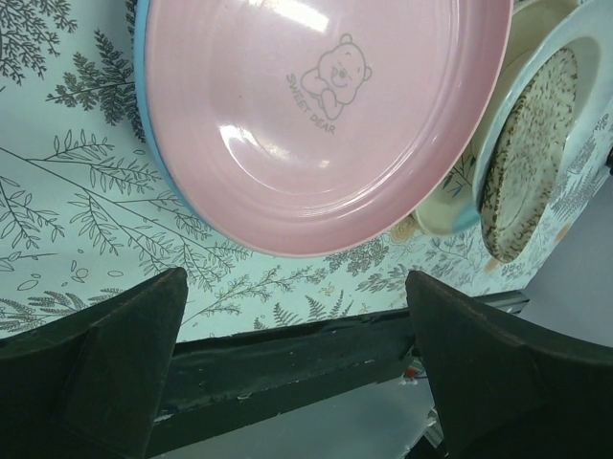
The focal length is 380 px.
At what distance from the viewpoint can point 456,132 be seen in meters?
0.241

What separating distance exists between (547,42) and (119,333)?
283mm

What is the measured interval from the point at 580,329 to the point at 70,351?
0.846 m

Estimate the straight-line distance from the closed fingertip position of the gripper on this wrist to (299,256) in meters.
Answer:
0.071

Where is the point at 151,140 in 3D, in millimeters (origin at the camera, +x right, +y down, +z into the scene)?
(-58, -37, 147)

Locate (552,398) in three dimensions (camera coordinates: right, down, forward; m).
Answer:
(0.043, 0.028, 0.063)

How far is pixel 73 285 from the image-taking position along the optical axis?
19.5cm

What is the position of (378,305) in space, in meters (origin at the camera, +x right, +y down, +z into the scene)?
(0.086, 0.078, 0.404)

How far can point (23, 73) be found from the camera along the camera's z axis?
13.8cm

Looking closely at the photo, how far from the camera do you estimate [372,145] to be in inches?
9.22

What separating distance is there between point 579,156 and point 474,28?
0.392 metres

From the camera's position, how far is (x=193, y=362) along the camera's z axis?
288 millimetres

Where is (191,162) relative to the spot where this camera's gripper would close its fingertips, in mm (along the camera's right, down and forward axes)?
(-46, -49, 16)

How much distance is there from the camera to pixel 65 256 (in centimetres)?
18.5

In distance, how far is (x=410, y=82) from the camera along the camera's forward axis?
22.3cm

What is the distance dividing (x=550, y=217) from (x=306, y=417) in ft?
1.508

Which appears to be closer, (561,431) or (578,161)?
(561,431)

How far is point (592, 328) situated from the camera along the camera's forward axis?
0.670 m

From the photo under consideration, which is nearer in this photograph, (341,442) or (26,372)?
(26,372)

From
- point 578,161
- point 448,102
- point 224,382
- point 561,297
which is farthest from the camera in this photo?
point 561,297

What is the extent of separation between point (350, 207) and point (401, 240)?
130 mm

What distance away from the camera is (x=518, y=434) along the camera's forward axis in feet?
0.241

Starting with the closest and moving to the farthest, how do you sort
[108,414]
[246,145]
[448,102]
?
[108,414] → [246,145] → [448,102]

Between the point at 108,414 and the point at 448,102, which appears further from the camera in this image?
the point at 448,102

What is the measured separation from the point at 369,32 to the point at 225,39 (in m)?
0.080

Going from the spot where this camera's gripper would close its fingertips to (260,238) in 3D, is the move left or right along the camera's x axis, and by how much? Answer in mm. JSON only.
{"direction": "left", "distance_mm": 20}

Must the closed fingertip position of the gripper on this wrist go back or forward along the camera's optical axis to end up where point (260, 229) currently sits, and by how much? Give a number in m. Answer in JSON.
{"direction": "forward", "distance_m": 0.057}
